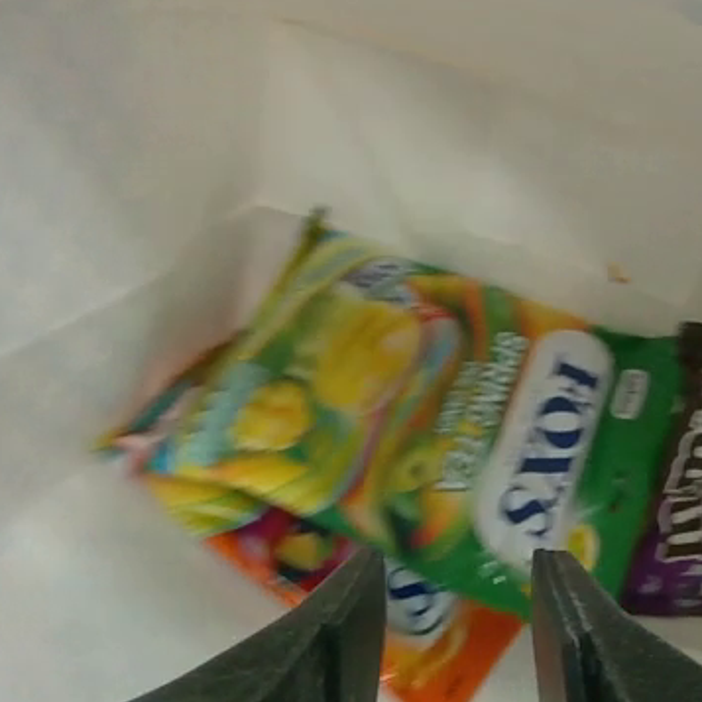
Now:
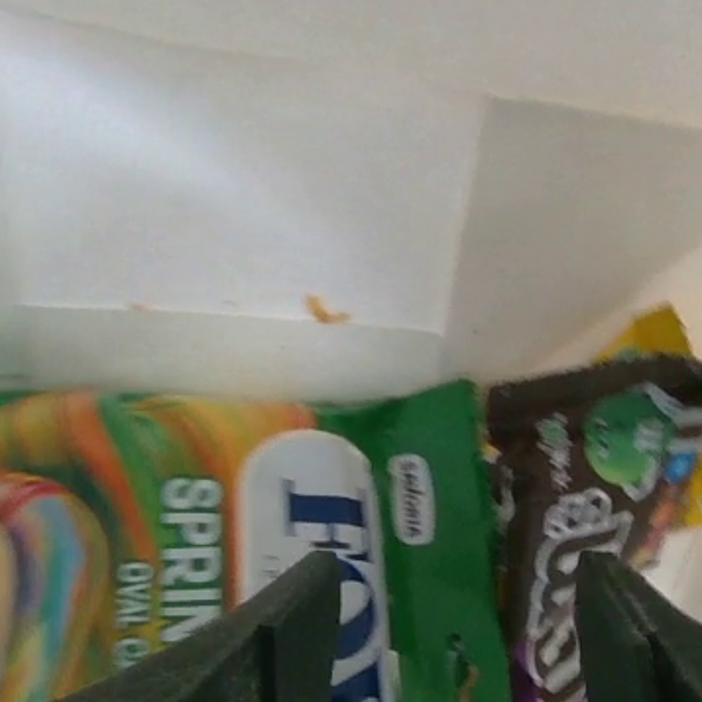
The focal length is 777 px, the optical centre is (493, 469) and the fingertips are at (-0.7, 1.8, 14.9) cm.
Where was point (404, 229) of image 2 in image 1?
[672, 237]
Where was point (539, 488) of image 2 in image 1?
[693, 395]
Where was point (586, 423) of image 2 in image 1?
out of view
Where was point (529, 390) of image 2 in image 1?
out of view
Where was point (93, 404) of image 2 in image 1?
[481, 286]
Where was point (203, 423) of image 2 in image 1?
[531, 312]
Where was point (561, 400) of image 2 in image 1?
out of view
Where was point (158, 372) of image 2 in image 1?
[517, 281]
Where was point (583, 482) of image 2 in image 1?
out of view
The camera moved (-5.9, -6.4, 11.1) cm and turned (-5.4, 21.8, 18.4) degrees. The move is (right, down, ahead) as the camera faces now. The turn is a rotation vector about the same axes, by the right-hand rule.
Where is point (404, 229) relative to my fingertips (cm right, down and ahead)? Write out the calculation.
In image 1: (672, 237)
Lens distortion: small
With the camera's turn undone = (672, 237) rotated by (5.4, -21.8, -18.4) degrees = (280, 155)
Disparity in x = 280 − 404 = -124 px
Pixels from centre = 280 − 493 = -213 px
Depth = (focal length × move right − pixels from centre × move ahead) / disparity = (777 × (-5.9) − (-213) × 11.1) / (-124) = (-4584.3 − (-2364.3)) / (-124) = -2220 / (-124) = 17.9 cm
Right of the camera = (x − centre x) × depth / focal length = (404 − 493) × 17.9 / 777 = -2.1 cm
Down from the camera = (y − centre y) × depth / focal length = (229 − 469) × 17.9 / 777 = -5.5 cm
From the fingertips = (right, down, depth) − fingertips = (-2.1, -5.5, 17.9) − (-0.7, 1.8, 14.9) = (-1.4, -7.3, 3.0) cm
Between the fingers? no
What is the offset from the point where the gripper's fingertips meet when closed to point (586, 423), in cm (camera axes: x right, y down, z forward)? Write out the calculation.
In image 1: out of view, so can't triangulate
Estimated depth ≈ 17.5 cm
Right of the camera = (x − centre x) × depth / focal length = (586 − 493) × 17.5 / 777 = 2.1 cm
Down from the camera = (y − centre y) × depth / focal length = (423 − 469) × 17.5 / 777 = -1.0 cm
From the fingertips = (right, down, depth) − fingertips = (2.1, -1.0, 17.5) − (-0.7, 1.8, 14.9) = (2.8, -2.8, 2.6) cm
Between the fingers? no
